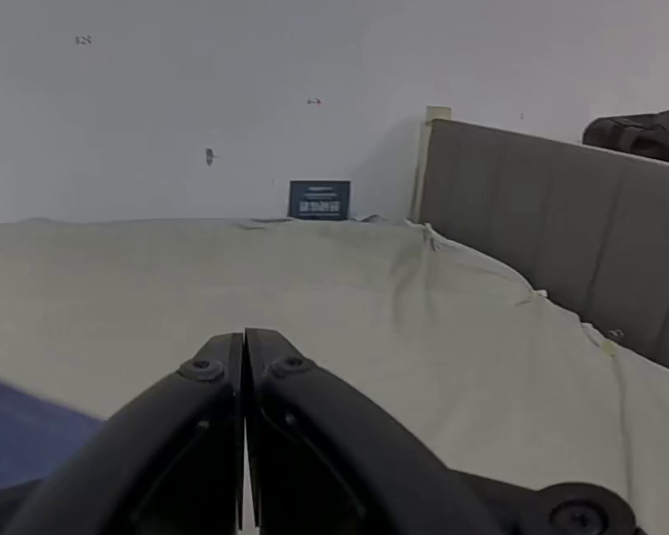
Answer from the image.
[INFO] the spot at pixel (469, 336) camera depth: 73 cm
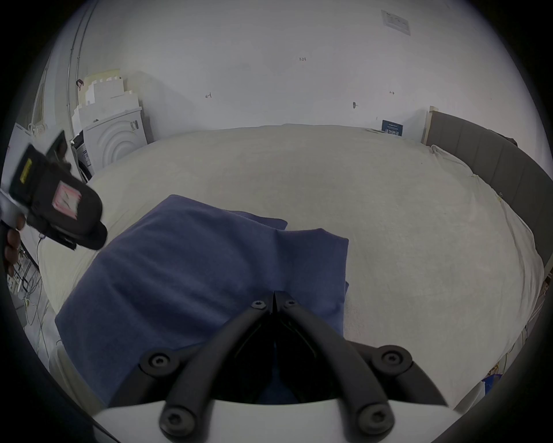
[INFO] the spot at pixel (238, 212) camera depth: 21 cm
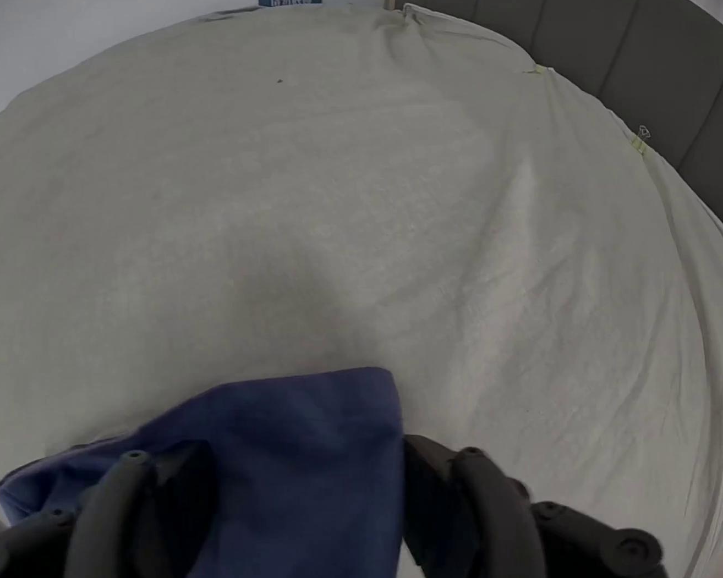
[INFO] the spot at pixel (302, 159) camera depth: 18 cm
